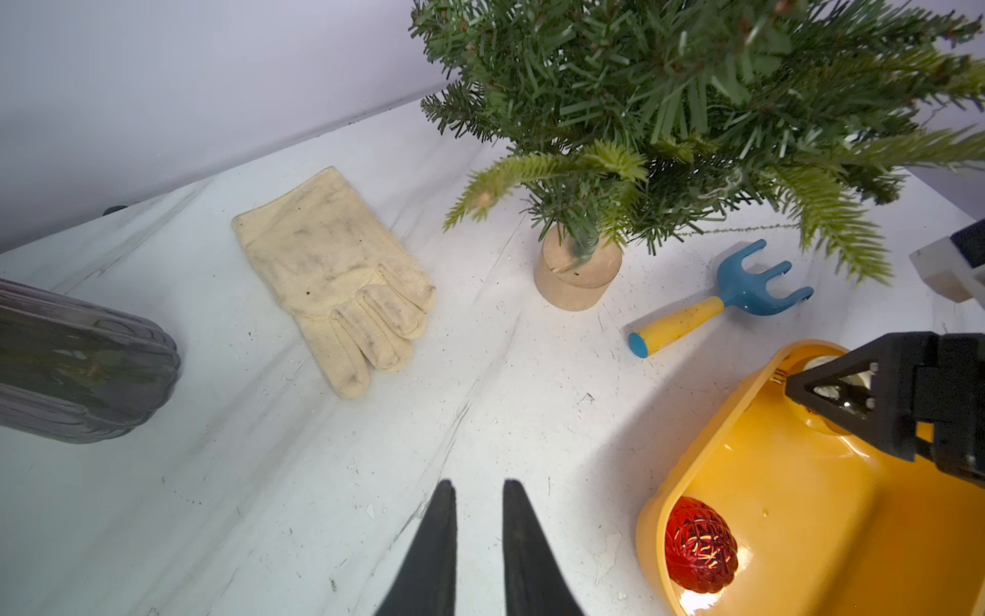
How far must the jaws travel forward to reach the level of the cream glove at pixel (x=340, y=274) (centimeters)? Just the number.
27.7
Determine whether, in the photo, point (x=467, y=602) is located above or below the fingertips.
below
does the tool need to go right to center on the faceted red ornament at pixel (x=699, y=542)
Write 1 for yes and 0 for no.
1
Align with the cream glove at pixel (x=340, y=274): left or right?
left
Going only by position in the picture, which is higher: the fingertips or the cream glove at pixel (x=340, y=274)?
the cream glove at pixel (x=340, y=274)
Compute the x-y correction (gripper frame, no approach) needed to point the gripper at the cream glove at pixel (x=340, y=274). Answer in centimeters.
15.3 to the left and 5.2 down
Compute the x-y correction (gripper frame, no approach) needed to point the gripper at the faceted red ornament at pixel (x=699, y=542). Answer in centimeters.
15.4 to the right and 16.8 down
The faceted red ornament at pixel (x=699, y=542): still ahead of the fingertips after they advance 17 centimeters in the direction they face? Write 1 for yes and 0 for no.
0
